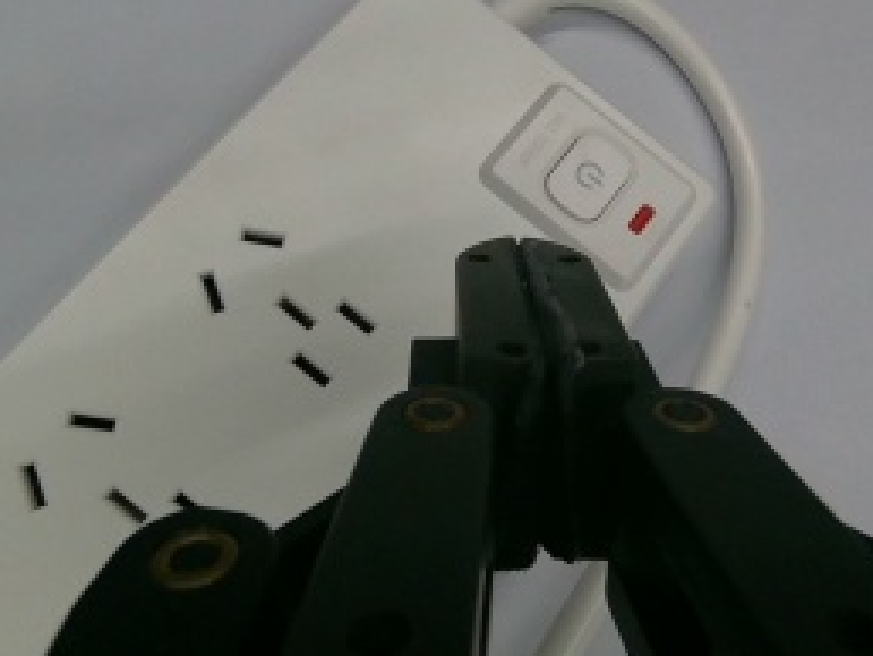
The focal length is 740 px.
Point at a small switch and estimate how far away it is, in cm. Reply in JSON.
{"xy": [592, 175], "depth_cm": 15.1}
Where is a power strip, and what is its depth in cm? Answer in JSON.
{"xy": [191, 389], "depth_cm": 13.3}
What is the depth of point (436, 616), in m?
0.05
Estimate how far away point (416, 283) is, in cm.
14.3
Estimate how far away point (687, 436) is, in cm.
7.2
